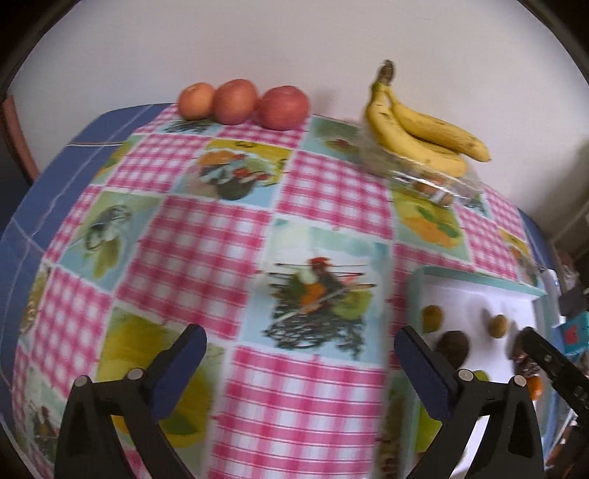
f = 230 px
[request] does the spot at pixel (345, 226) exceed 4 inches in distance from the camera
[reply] Yes.
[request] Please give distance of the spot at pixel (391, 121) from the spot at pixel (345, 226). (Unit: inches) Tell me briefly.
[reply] Roughly 5.5 inches in a straight line.
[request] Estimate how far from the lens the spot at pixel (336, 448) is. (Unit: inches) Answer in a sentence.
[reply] The depth is 5.0 inches.
